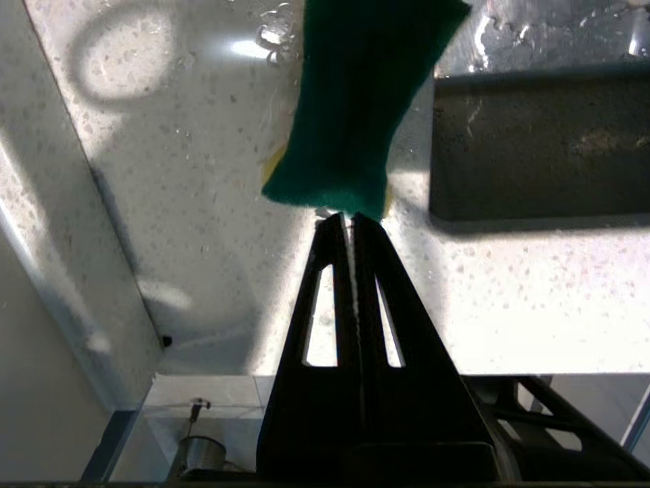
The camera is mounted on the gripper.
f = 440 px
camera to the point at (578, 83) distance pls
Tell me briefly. Roughly 0.373 metres.
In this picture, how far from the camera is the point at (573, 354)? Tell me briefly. 0.255 metres or so.
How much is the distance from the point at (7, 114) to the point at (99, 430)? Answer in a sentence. They're about 0.162 metres apart.
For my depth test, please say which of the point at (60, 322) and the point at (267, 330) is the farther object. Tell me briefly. The point at (267, 330), by depth.
